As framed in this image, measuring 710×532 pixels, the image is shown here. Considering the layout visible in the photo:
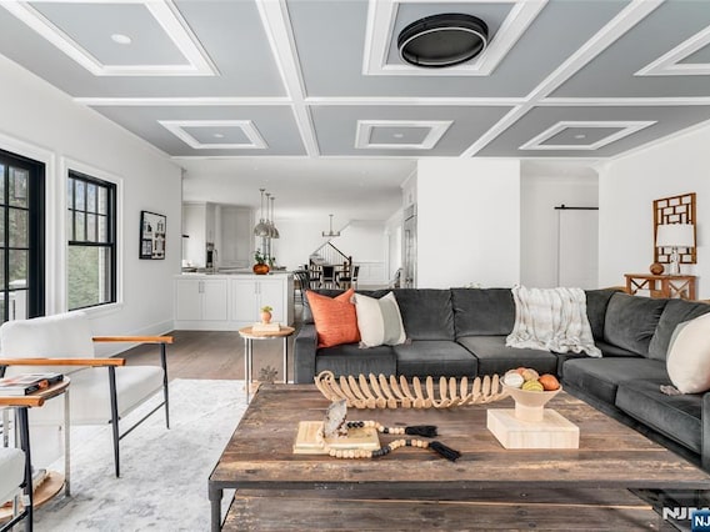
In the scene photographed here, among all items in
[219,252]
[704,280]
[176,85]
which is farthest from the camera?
[219,252]

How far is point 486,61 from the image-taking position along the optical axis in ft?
9.55

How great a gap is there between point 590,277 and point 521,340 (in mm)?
5049

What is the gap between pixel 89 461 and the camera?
209cm

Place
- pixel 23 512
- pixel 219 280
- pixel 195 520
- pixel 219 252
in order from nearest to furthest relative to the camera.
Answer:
1. pixel 23 512
2. pixel 195 520
3. pixel 219 280
4. pixel 219 252

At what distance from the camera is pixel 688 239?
4.23 meters

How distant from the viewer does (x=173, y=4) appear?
220cm

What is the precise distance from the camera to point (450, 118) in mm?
4089

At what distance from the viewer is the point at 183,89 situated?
130 inches

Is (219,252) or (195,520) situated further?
(219,252)

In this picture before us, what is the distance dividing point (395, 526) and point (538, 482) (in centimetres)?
48

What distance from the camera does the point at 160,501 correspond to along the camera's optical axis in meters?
1.77

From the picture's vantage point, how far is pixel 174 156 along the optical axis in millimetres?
5560

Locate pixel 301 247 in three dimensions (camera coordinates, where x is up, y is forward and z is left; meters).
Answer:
(0.65, 14.01, 1.93)

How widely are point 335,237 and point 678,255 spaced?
432 inches

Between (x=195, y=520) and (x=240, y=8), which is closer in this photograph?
(x=195, y=520)

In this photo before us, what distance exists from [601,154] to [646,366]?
12.7ft

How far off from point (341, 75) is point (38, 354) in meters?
2.75

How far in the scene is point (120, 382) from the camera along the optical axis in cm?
213

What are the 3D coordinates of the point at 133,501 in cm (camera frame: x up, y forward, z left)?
(-108, 176, 102)

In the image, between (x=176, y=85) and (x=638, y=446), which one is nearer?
(x=638, y=446)

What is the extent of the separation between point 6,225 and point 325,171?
14.6 ft

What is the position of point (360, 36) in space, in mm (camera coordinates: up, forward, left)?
(1493, 2564, -31)
